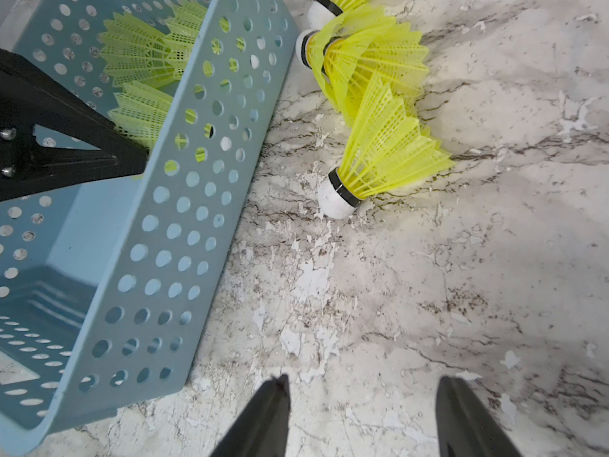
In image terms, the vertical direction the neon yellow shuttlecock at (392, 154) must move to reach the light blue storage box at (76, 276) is down.
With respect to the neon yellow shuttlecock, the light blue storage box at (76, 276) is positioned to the left in the frame.
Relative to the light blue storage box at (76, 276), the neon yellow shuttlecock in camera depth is closer.
